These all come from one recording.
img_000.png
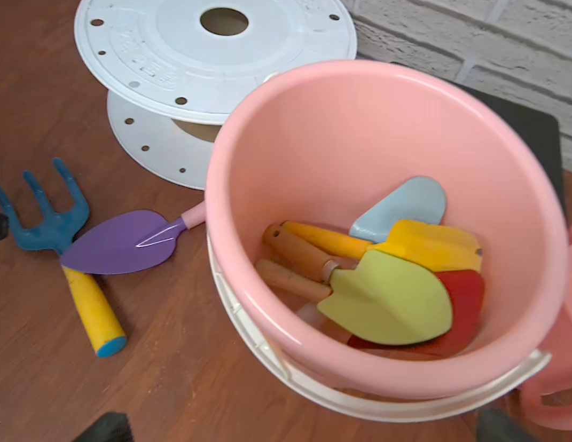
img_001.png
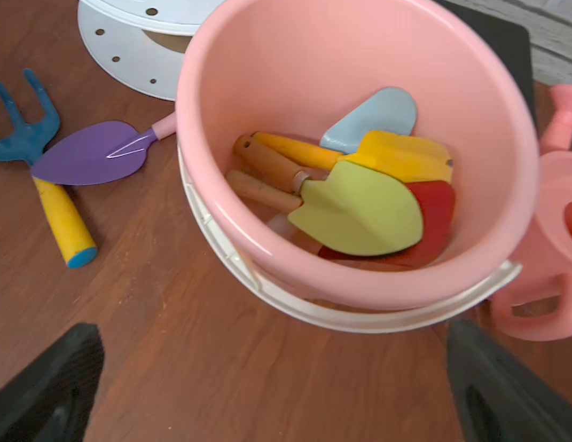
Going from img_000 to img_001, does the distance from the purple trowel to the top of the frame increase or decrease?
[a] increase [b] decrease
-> [b] decrease
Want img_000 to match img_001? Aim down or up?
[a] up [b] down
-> [b] down
